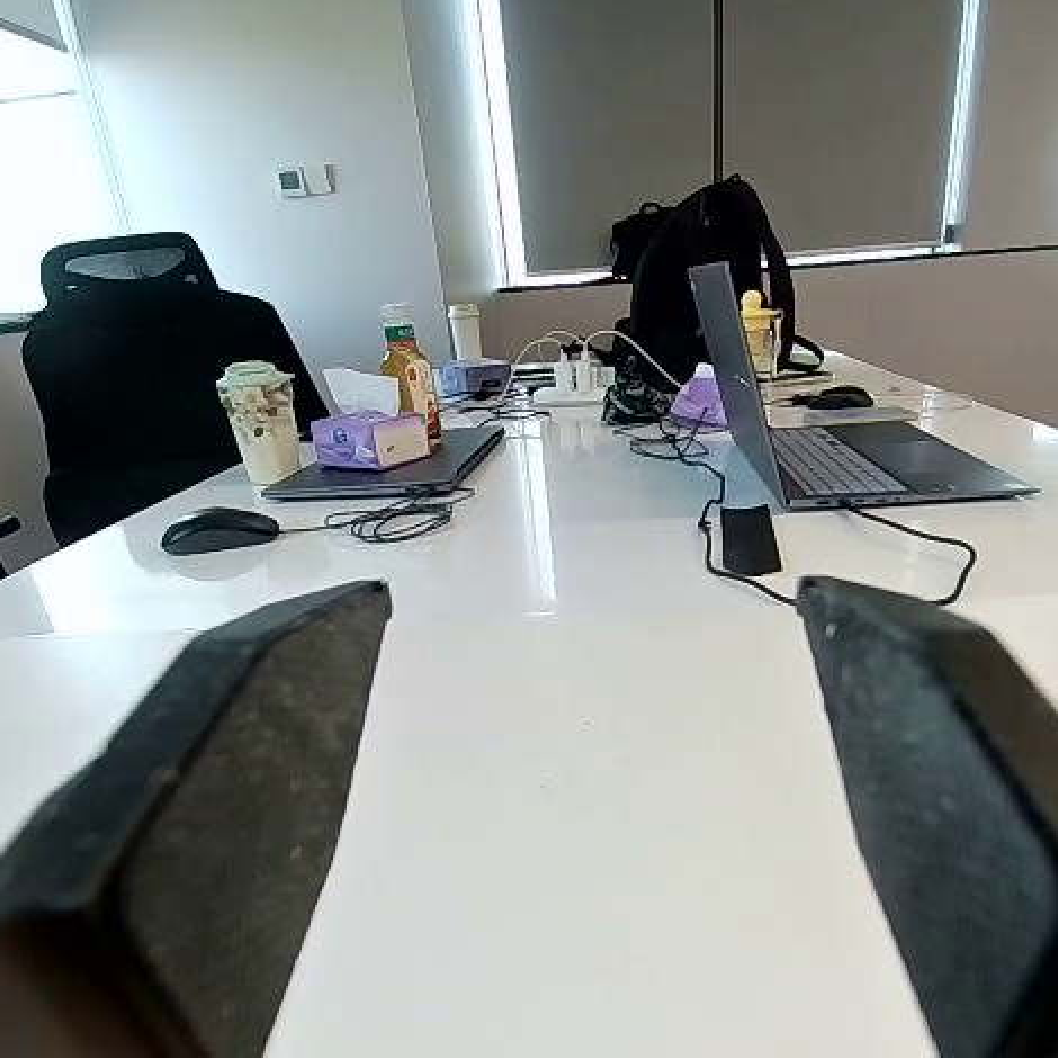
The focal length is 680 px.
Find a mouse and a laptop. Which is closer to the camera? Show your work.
Mouse: at (217, 527), depth ≈ 67.6 cm
Laptop: at (437, 473), depth ≈ 83.2 cm
Comparison: 67.6 < 83.2
Closer: mouse
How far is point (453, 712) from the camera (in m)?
0.393
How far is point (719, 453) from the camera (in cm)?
90.2
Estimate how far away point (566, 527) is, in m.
0.673
